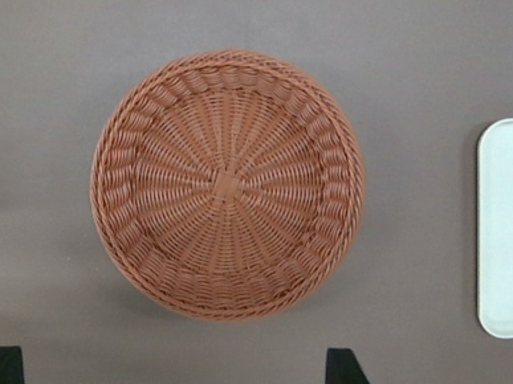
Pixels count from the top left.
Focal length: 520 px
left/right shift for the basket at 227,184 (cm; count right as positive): 2.6
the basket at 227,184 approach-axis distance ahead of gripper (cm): 43.5
